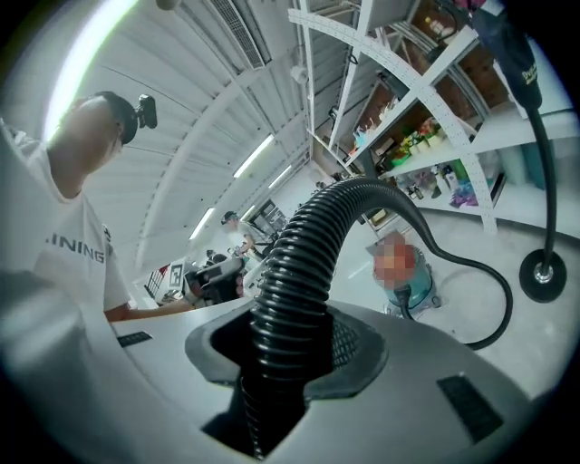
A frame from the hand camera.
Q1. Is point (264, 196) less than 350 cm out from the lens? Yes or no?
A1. no

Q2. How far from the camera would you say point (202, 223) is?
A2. It's 340.2 cm away.

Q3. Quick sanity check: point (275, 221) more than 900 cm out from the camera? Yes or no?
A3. no

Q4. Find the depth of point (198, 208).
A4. Somewhere near 350.6 cm.

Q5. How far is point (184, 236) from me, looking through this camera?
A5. It's roughly 393.9 cm from the lens.

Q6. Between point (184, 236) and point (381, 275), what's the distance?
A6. It comes to 509.5 cm.

